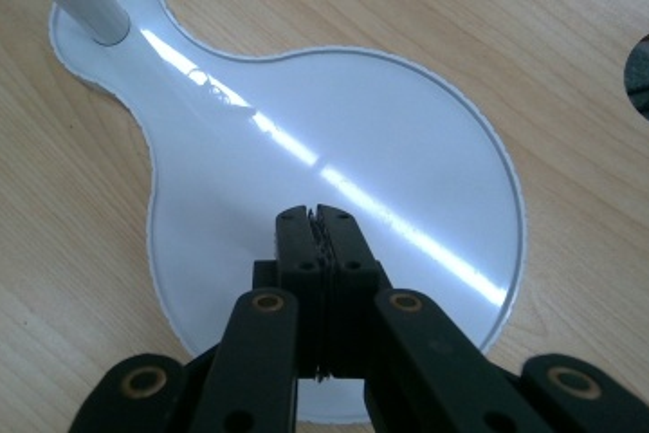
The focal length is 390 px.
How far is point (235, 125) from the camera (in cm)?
18.2
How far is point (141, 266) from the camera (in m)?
0.193
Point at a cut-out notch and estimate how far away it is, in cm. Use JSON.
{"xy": [642, 73], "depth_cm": 18.2}
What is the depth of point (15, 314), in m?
0.196
